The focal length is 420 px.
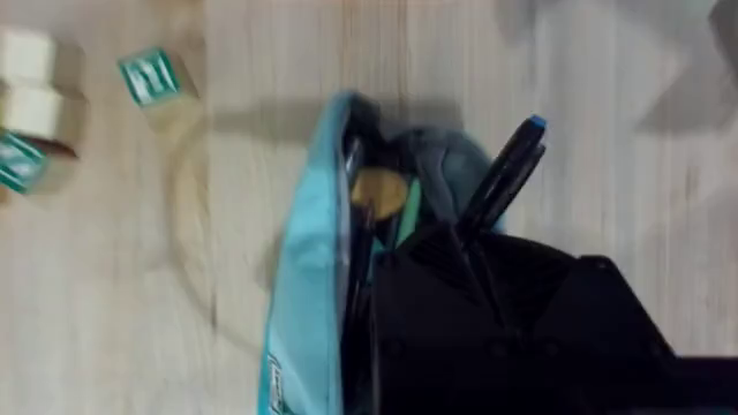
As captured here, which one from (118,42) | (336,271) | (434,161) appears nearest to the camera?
(336,271)

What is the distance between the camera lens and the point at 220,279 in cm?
28.8

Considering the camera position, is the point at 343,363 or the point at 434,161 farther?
the point at 434,161

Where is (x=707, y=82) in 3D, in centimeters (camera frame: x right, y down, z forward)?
(24.2, -9.2, 29.7)

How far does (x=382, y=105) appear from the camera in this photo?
0.289 meters

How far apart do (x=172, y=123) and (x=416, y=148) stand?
16.6 cm

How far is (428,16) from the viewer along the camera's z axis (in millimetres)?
290

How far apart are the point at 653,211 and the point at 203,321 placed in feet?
1.066

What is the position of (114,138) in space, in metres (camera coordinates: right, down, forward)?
(-0.169, -0.049, 0.284)

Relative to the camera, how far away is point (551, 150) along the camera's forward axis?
294 mm

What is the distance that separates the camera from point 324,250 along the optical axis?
201mm

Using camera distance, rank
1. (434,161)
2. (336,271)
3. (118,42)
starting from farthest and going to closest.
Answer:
(118,42) → (434,161) → (336,271)

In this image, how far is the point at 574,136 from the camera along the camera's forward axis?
0.295m

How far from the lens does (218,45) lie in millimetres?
285

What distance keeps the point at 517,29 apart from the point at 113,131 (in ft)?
0.935

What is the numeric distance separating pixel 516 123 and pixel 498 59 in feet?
0.152

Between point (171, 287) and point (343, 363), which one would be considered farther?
point (171, 287)

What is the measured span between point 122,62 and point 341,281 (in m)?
0.215

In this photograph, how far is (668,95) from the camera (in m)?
0.296

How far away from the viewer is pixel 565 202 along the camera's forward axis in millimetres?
296

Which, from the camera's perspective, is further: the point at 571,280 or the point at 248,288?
the point at 248,288

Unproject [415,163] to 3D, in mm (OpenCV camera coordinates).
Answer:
(31, -30, 259)

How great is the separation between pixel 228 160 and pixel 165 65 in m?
0.069
